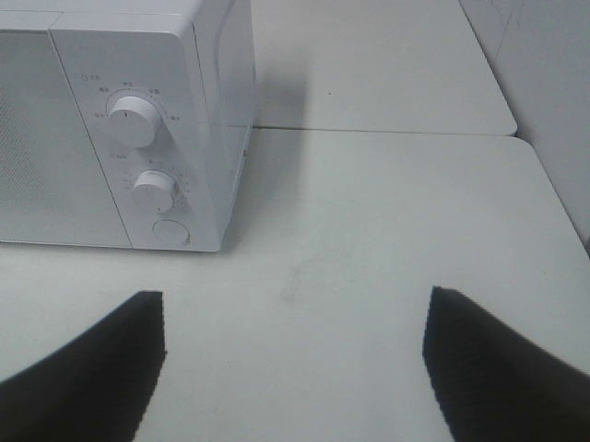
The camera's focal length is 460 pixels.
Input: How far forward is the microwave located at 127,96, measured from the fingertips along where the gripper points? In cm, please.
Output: Approx. 26.1 cm.
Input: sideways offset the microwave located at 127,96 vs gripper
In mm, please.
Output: 123 mm left.
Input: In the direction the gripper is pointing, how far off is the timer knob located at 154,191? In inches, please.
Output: Around 11.2 in forward.
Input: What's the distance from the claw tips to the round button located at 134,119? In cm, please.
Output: I estimate 27.9 cm.
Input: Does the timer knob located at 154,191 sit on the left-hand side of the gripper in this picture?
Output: yep
